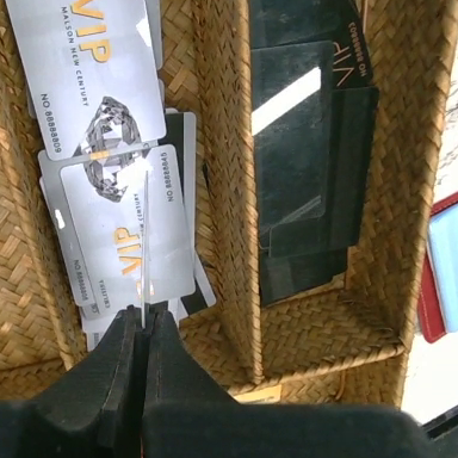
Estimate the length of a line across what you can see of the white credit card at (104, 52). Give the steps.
Physical span ≈ 5.4 cm
Endpoints: (24, 67), (152, 44)
Apparent span = √((152 − 24)² + (67 − 44)²) = 130 px
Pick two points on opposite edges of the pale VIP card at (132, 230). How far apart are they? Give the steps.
Physical span ≈ 5.3 cm
Endpoints: (80, 241), (185, 220)
Apparent span = √((185 − 80)² + (241 − 220)²) = 107 px
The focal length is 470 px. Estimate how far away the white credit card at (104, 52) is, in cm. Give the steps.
Depth = focal length × physical span ÷ apparent span = 470 × 5.4 ÷ 130 = 19.5 cm
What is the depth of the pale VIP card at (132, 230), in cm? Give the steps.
Depth = focal length × physical span ÷ apparent span = 470 × 5.3 ÷ 107 = 23.3 cm
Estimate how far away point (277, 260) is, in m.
0.260
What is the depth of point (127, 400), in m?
0.081
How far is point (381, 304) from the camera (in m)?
0.261
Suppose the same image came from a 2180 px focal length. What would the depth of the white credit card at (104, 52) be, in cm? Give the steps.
Depth = focal length × physical span ÷ apparent span = 2180 × 5.4 ÷ 130 = 90.6 cm
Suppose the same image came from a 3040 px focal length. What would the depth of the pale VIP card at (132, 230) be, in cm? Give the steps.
Depth = focal length × physical span ÷ apparent span = 3040 × 5.3 ÷ 107 = 150.6 cm
